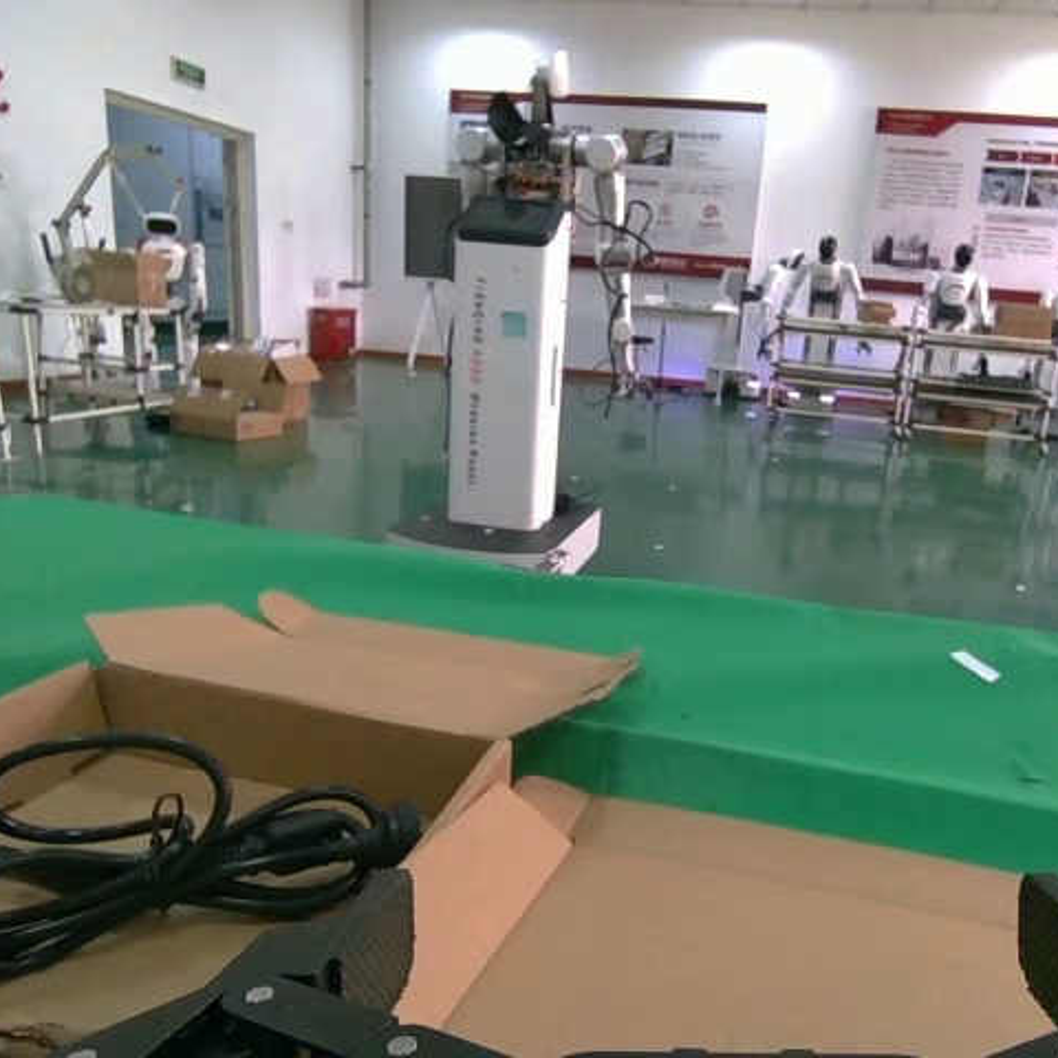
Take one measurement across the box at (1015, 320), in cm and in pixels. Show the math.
Physical size: about 35.8 cm
Edge pixels: (996, 318), (1051, 324)
Size in pixels = sqrt((1051 - 996)^2 + (324 - 318)^2) = 55 px
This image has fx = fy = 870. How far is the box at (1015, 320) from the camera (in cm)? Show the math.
Distance = focal length * physical size / size in pixels = 870 * 35.8 / 55 = 566.3 cm
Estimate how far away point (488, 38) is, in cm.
635.6
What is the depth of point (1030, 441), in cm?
593.5
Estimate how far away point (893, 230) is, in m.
6.295
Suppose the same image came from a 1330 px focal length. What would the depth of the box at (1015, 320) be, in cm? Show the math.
Distance = focal length * physical size / size in pixels = 1330 * 35.8 / 55 = 865.7 cm
